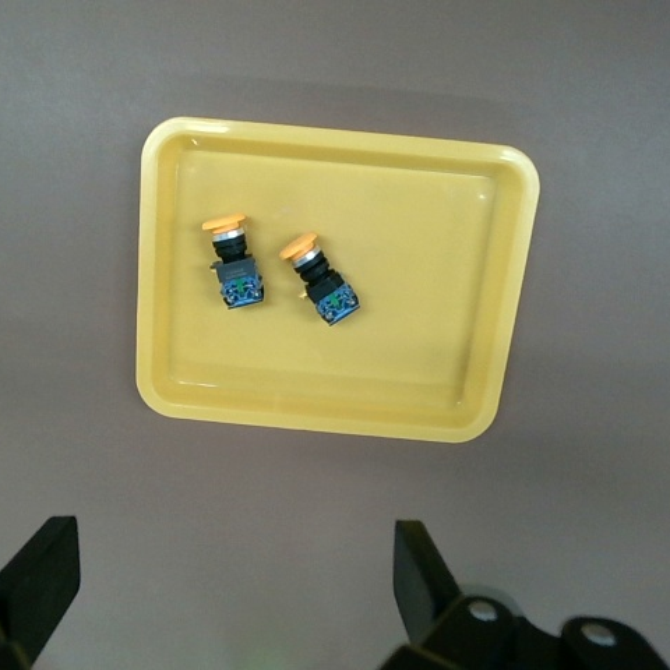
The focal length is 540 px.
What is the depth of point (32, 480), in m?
0.55
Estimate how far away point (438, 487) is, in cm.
53.9
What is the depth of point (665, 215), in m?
0.47
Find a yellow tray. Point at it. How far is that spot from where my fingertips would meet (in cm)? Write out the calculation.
Where the fingertips would meet: at (242, 533), depth ~ 16.4 cm
Yellow tray: at (422, 219), depth ~ 47.9 cm
Forward = object depth - fingertip depth = 47.9 - 16.4 = 31.5 cm
Right of the fingertips ~ 13.8 cm
Down from the fingertips ~ -16.4 cm
Total distance = sqrt(forward**2 + right**2 + down**2) = sqrt(31.5**2 + 13.8**2 + (-16.4)**2) = 38.1 cm
